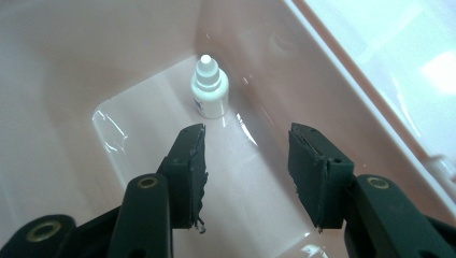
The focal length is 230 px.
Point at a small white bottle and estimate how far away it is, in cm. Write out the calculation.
Position in the image: (210, 79)
Edge pixels: (191, 86), (228, 86)
Span in the image = 228 - 191 = 37 px
Physical span ~ 2.8 cm
Depth = focal length * physical span / span in the image = 230 * 2.8 / 37 = 17.4 cm
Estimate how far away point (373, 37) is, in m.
0.255
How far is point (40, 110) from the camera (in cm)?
15.7
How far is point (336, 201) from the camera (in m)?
0.073
